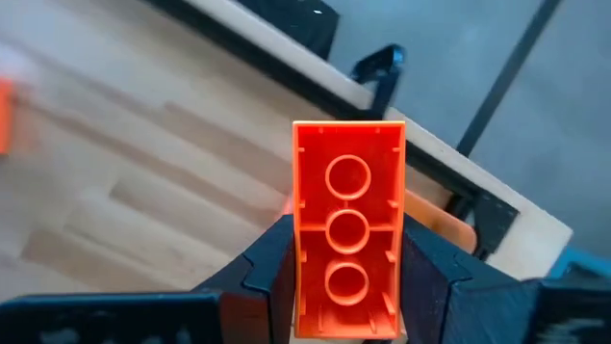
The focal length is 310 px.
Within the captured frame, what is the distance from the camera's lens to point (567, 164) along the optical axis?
1.42m

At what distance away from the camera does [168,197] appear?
1.065ft

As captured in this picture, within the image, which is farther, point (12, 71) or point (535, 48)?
point (535, 48)

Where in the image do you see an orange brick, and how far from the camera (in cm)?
(347, 225), 9.1 cm

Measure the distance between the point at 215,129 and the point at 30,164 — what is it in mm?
175

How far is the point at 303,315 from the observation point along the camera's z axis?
92 millimetres

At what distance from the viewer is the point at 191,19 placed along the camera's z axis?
0.30 metres

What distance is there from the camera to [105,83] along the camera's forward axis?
0.30 metres

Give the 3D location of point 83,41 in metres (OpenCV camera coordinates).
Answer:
(-0.206, -0.120, 0.291)

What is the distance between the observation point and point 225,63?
0.31m

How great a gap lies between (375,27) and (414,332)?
1.29 metres

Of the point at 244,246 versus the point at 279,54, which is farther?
the point at 244,246

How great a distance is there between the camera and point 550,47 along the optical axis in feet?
4.33

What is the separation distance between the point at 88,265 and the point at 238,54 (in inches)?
10.38

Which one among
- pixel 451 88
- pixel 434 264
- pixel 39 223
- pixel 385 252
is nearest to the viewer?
pixel 434 264

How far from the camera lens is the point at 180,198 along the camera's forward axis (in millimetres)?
327

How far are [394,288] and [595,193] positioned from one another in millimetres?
1944

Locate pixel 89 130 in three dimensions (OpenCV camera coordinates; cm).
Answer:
(-20.8, -4.0, 30.4)
